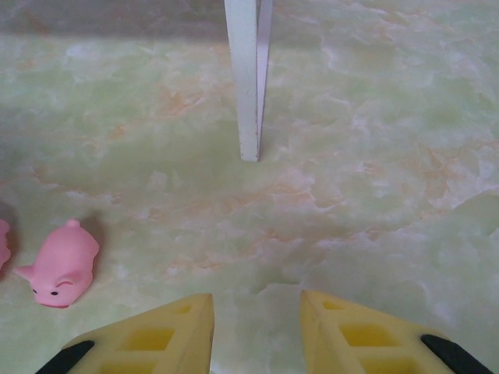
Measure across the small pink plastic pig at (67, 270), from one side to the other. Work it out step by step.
Real size: about 3.5 cm
Edge pixels: (43, 246), (85, 289)
Size in pixels = sqrt((85 - 43)^2 + (289 - 246)^2) = 60 px
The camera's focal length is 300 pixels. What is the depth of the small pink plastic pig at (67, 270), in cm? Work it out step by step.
Distance = focal length * real size / size in pixels = 300 * 3.5 / 60 = 17.5 cm
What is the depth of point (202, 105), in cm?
24.7
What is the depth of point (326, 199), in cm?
20.9
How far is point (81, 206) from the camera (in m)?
0.21
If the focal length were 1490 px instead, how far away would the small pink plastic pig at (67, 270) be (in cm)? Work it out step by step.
Distance = focal length * real size / size in pixels = 1490 * 3.5 / 60 = 86.9 cm
